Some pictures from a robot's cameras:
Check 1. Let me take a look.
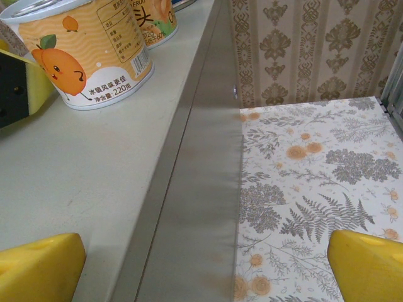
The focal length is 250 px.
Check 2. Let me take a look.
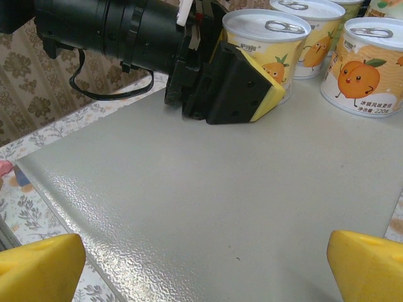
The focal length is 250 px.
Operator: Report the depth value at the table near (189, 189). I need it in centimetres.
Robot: 15.8
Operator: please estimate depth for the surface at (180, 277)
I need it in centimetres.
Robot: 12.0
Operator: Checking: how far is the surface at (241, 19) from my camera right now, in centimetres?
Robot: 21.4
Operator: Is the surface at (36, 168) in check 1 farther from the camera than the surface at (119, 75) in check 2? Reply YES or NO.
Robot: NO.
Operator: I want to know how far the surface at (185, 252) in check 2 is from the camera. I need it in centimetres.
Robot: 12.9
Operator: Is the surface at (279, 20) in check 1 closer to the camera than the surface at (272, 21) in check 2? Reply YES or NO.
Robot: NO.
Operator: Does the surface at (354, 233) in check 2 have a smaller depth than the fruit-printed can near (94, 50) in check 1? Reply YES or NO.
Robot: YES.
